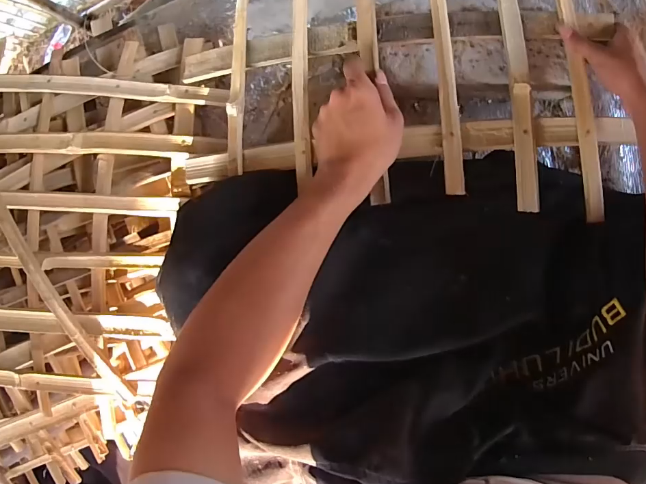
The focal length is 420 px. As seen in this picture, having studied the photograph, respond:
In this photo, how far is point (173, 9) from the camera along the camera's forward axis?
1.950 feet

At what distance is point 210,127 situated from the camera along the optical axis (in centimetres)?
57.3

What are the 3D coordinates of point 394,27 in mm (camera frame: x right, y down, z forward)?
(71, -236, 415)

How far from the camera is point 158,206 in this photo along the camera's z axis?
0.510 meters

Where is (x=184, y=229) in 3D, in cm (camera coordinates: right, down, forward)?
(-14.2, -1.2, 41.4)

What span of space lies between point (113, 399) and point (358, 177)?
0.418 metres

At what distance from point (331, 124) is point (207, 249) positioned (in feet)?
0.546

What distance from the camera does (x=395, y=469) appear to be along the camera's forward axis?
1.064ft

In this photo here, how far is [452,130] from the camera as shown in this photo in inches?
15.82

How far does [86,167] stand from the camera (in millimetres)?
528

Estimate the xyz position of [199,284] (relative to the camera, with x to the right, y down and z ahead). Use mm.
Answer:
(-117, 40, 386)

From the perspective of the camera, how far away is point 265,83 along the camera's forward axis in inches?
22.16

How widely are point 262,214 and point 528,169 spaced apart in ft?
0.880

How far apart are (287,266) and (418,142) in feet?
0.614

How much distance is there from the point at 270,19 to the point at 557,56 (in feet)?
1.266

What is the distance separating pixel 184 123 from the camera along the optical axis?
0.522m

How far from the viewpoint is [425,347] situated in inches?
14.57

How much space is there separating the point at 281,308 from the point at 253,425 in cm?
13.4
